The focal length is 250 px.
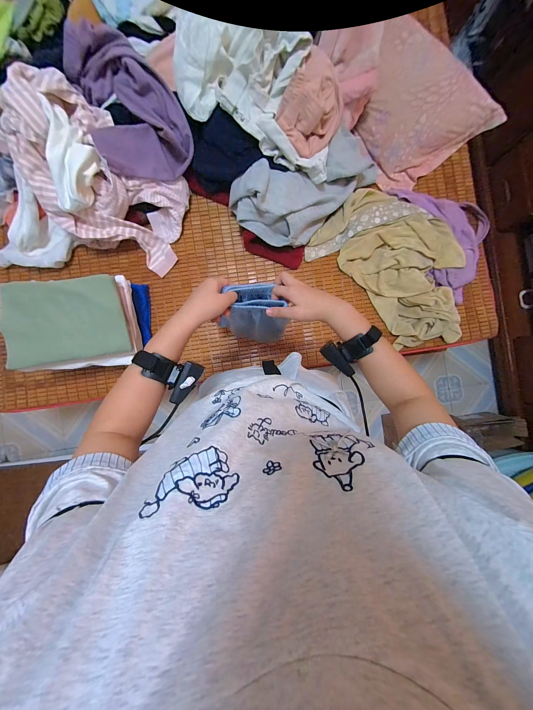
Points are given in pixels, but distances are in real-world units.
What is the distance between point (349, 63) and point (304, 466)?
103.1cm

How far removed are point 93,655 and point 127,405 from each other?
0.247m

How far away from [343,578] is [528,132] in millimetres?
1833

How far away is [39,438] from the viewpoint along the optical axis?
129.6 cm

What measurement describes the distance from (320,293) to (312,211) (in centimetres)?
48.8

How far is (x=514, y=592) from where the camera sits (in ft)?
0.447

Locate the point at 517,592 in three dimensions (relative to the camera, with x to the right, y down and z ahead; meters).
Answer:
(0.139, 0.132, 0.136)

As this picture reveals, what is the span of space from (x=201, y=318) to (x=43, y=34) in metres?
1.119

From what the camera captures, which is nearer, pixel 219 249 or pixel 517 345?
pixel 219 249

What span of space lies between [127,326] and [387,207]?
899 mm

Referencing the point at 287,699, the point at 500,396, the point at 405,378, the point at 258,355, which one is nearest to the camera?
the point at 287,699

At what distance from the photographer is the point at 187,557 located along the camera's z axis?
15.8 centimetres

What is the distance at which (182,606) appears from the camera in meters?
0.138

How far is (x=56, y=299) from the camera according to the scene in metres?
0.615

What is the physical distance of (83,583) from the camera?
15.1cm

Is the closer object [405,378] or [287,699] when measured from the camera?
[287,699]

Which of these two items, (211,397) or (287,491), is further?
(211,397)

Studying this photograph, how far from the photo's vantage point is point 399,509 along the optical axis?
17.4 centimetres

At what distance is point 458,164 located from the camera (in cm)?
88.2

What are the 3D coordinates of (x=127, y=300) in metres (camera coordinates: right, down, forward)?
(-0.395, -0.154, 0.695)

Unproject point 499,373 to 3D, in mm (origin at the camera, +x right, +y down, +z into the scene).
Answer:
(1304, 102, 1372)

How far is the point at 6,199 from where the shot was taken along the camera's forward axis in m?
0.765

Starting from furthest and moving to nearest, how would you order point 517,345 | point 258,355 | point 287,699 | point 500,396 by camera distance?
point 500,396, point 517,345, point 258,355, point 287,699
